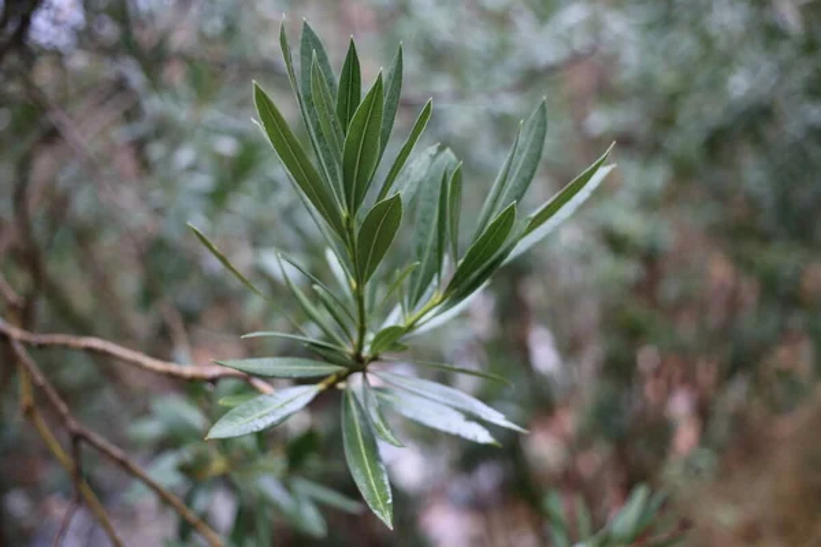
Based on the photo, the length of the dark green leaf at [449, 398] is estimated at 7.2 centimeters.
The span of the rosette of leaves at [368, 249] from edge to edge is 19.2 centimeters.
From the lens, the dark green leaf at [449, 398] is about 46.1 centimeters away.
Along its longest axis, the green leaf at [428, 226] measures 7.1 centimeters.
